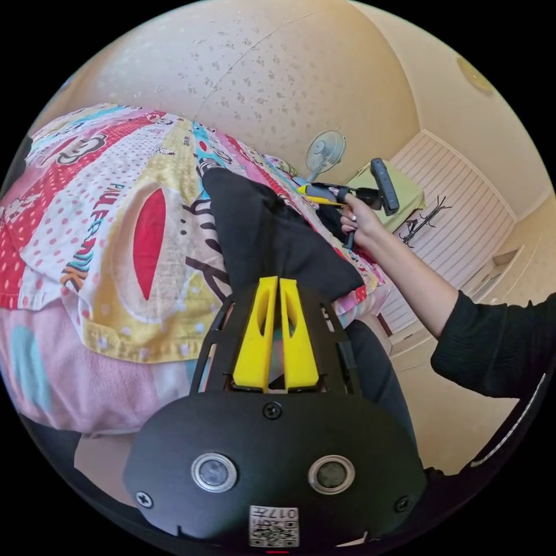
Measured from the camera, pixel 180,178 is 0.230 meters away.
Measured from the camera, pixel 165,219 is 0.148 meters away.
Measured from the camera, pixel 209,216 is 0.215 meters away.
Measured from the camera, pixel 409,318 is 2.069 meters away.
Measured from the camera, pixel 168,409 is 0.041 meters away.
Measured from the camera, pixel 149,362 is 0.082 meters away.
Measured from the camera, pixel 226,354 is 0.069 meters away.
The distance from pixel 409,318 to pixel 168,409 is 2.953 meters.
